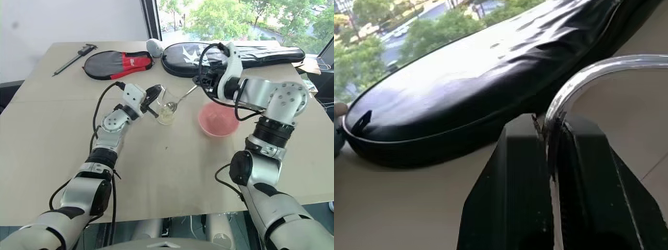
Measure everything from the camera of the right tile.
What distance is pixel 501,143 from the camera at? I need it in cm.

Depth: 8.0 cm.

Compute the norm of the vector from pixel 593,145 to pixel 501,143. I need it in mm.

The distance is about 19 mm.

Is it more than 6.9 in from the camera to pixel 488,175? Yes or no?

no

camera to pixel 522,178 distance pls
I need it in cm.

Roughly 6.9 cm from the viewpoint.

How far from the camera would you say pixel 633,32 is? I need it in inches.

Estimated at 19.4 in.

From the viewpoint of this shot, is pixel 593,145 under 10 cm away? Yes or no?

yes

